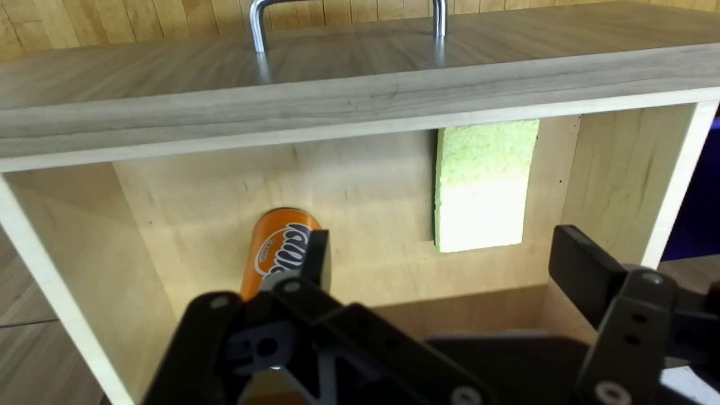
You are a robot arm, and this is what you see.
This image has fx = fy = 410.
**How far from the camera would you say the can at (275, 244) is, in centimetres? No need to be exact.**
28 cm.

**How far from the camera would you say pixel (439, 44) is, in centimetres? No need to be exact.**
21 cm.

**How far from the camera would you say the pale yellow-green sponge at (486, 185) is, in centimetres? No need to be exact.**
30 cm.

**How far from the camera would you say pixel (506, 114) is, in centimetres? No need to be exact.**
18 cm.

**How far from the camera would you say pixel (35, 70) is, in centimetres? No need to be exact.**
22 cm.

